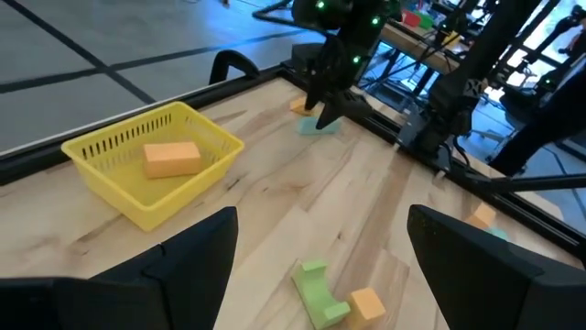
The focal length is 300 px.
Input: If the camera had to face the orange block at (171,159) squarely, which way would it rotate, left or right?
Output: left
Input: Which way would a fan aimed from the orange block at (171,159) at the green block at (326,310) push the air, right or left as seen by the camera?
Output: right
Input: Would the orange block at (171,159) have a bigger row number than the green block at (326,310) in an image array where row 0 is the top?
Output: no
